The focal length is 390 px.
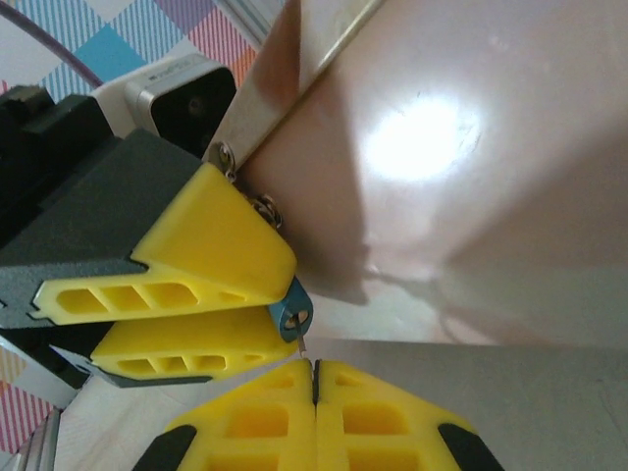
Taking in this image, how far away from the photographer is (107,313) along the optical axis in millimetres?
90

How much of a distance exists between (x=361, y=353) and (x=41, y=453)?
0.52 metres

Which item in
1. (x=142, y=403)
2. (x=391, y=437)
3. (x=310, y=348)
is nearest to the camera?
(x=391, y=437)

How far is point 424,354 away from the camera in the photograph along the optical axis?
21.1 centimetres

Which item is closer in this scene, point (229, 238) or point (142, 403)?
point (229, 238)

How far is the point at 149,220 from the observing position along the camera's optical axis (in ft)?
0.28

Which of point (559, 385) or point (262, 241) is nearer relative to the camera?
point (262, 241)

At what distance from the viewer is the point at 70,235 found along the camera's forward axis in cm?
8.4

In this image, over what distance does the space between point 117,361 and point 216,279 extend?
5.4cm

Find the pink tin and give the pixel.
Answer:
[471, 196]

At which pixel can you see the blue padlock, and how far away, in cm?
(292, 314), 10.6 cm

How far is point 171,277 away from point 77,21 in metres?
0.70

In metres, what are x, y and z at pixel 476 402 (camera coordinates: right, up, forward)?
(0.076, -0.076, 0.175)

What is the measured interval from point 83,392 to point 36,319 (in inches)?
22.84

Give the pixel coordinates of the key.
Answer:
[302, 345]

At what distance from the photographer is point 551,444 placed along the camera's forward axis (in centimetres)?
14.6

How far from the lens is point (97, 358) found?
112mm

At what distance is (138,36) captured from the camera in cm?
63.9

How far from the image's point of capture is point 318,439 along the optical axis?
0.198 ft

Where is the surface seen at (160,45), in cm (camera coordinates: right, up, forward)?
(-25.6, 32.9, 65.8)
